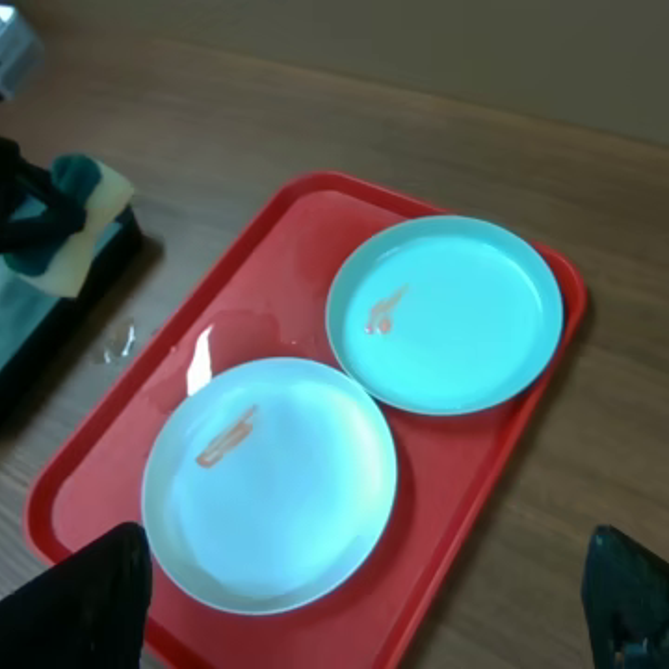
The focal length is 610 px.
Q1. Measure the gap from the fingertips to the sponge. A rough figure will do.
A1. 35 cm.

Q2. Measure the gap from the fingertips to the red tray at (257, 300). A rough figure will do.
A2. 45 cm.

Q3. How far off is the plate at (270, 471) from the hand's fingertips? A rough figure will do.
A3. 36 cm.

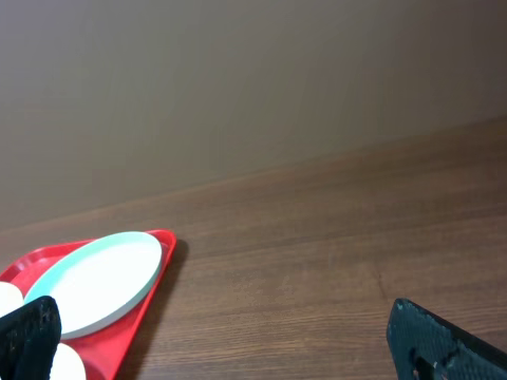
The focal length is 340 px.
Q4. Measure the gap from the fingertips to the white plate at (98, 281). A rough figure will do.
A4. 40 cm.

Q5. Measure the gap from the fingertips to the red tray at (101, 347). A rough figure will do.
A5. 31 cm.

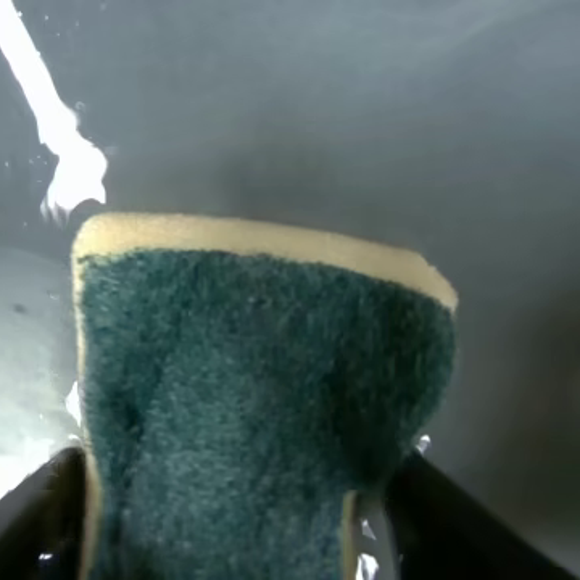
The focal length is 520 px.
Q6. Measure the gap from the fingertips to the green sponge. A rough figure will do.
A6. 4 cm.

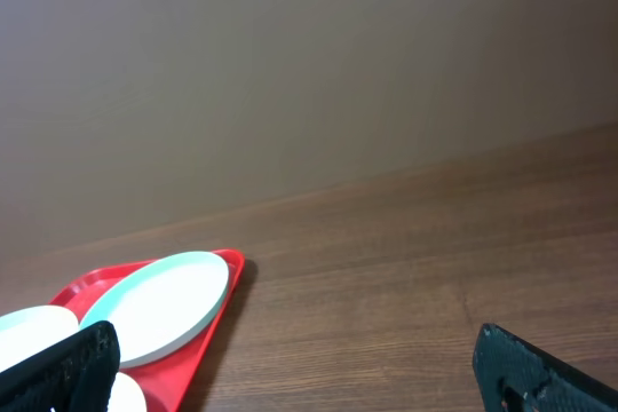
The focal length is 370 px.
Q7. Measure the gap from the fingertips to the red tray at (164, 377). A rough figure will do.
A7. 31 cm.

